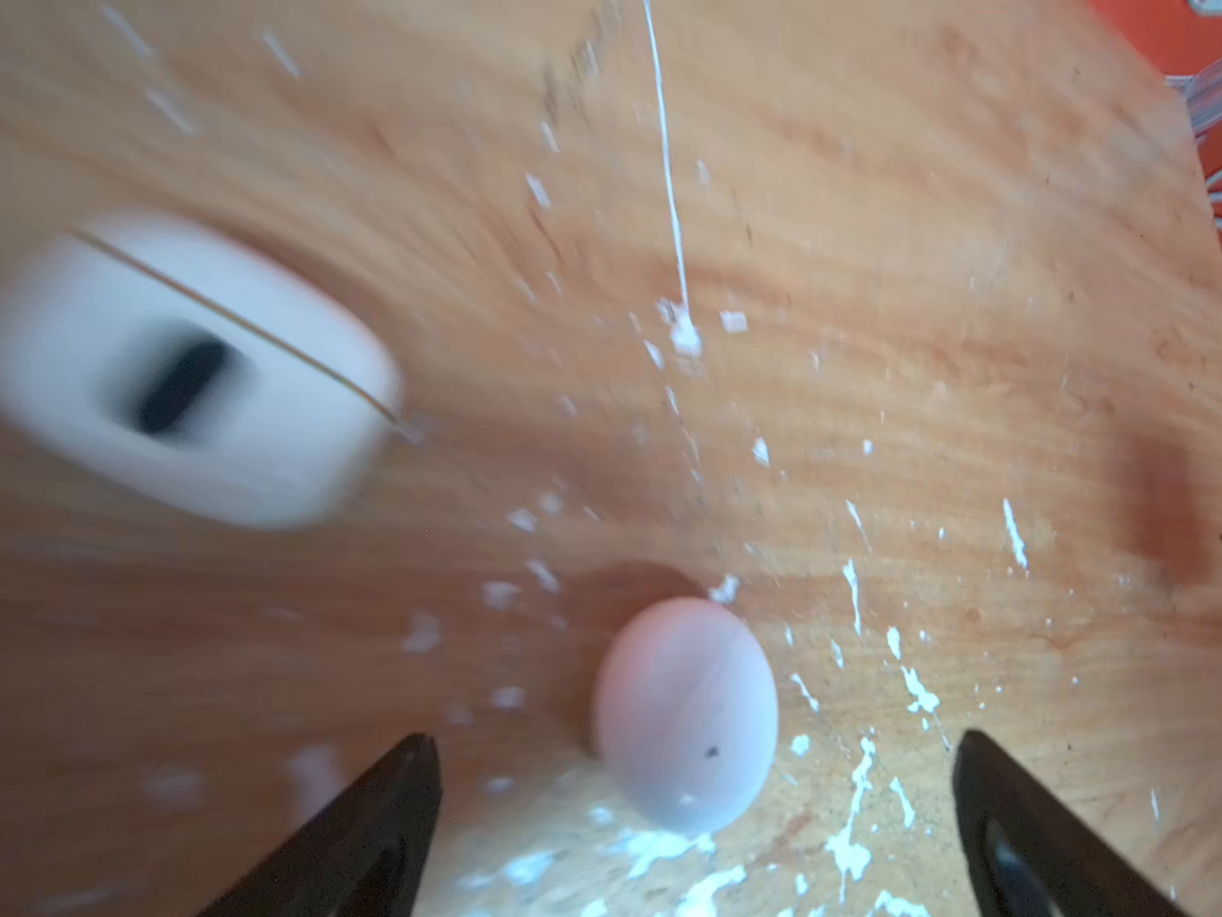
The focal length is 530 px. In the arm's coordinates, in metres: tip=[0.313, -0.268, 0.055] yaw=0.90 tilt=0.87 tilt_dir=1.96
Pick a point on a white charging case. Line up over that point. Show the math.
White charging case: at (164, 358)
Where the gripper would land: (617, 732)
Offset right in the picture: about -0.087 m
Offset up in the picture: about 0.064 m
Picture right, in the arm's axes = (cos(yaw), sin(yaw)) = (cos(0.90), sin(0.90)) = (0.622, 0.783)
Picture up, in the arm's axes = (-sin(yaw), cos(yaw)) = (-0.783, 0.622)
Move = offset right * picture right + offset up * picture up = -0.087 * (0.622, 0.783) + 0.064 * (-0.783, 0.622) = (-0.104, -0.028) m
Goal = tip + move = (0.313, -0.268) + (-0.104, -0.028) = (0.209, -0.296) m
Length of the move = sqrt((-0.104)^2 + (-0.028)^2) = 0.108 m
Lined up before moving (within 0.02 m)? 0.108 >= 0.02, so no
